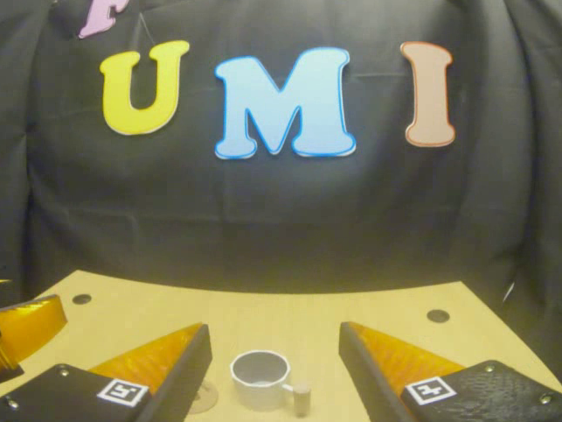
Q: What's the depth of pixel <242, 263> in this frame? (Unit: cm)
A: ~76.1 cm
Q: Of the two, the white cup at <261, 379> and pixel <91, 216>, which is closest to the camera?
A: The white cup at <261, 379>
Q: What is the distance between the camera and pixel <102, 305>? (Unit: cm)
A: ~54.8 cm
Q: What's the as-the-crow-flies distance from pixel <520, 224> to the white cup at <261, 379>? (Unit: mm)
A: ~822 mm
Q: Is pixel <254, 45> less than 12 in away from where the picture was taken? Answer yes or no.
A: No
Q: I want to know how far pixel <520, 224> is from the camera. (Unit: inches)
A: ~24.0 in
